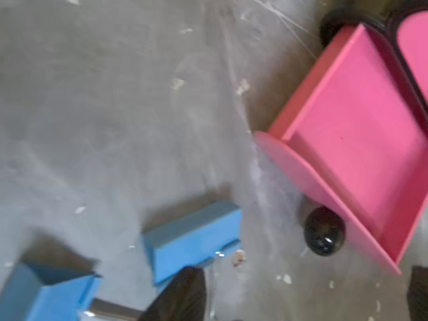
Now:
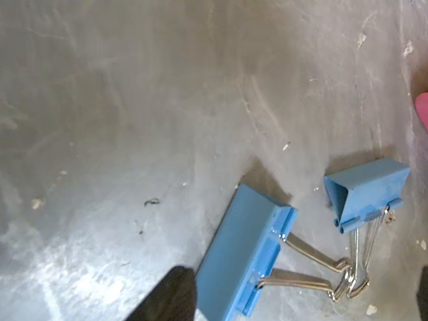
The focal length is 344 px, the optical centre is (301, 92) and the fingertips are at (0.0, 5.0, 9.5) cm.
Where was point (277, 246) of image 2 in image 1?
[76, 320]
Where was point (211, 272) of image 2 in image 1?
out of view
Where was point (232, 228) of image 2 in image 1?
[3, 313]
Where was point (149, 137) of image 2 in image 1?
out of view
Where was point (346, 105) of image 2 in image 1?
[164, 154]
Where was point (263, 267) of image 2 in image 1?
out of view
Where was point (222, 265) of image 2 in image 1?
out of view
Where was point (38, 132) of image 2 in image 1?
out of view
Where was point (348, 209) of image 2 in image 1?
[162, 266]
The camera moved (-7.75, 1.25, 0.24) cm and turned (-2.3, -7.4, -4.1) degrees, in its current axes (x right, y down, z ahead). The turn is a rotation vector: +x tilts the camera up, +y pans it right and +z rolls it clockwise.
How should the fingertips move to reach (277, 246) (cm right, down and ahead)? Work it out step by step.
Match in image 1: (76, 320)
Lens distortion: small
With the camera's turn undone = (76, 320) rotated by (2.3, 7.4, 4.1) degrees = (126, 272)
Shift in x = 126 − 277 = -151 px
Pixels from centre = 126 − 301 = -175 px
Depth = (focal length × move right − pixels from centre × move ahead) ÷ shift = (344 × (-7.75) − (-175) × 0.24) ÷ (-151) = (-2666 − (-42)) ÷ (-151) = -2624 ÷ (-151) = 17.4 cm
Right of the camera ≈ -1.2 cm
Down from the camera ≈ 7.3 cm
Offset = (right, down, depth) − fingertips = (-1.2, 7.3, 17.4) − (0.0, 5.0, 9.5) = (-1.2, 2.3, 7.9) cm
Would the fingertips close on that exact spot? no
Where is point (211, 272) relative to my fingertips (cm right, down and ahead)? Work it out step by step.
Match in image 1: out of view, so can't triangulate
Depth by eye ≈ 14.9 cm
Right of the camera ≈ -3.9 cm
Down from the camera ≈ 7.3 cm
Offset = (right, down, depth) − fingertips = (-3.9, 7.3, 14.9) − (0.0, 5.0, 9.5) = (-3.9, 2.3, 5.4) cm
Would the fingertips close on that exact spot? no
